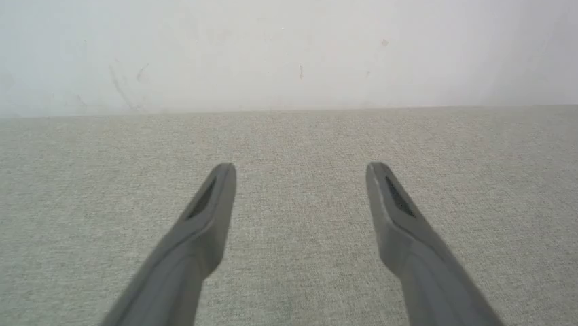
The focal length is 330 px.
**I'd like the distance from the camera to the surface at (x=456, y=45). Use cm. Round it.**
50 centimeters

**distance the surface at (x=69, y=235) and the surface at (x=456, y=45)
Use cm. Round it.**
54 centimeters

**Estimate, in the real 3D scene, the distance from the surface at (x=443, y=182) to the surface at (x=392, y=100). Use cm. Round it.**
31 centimeters

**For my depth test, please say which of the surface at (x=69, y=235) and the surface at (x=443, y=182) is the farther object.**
the surface at (x=443, y=182)

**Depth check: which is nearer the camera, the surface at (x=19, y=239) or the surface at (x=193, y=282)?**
the surface at (x=193, y=282)

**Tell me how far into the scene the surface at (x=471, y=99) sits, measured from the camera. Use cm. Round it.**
57 centimeters

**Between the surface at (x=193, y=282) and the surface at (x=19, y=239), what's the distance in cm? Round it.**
20 centimeters

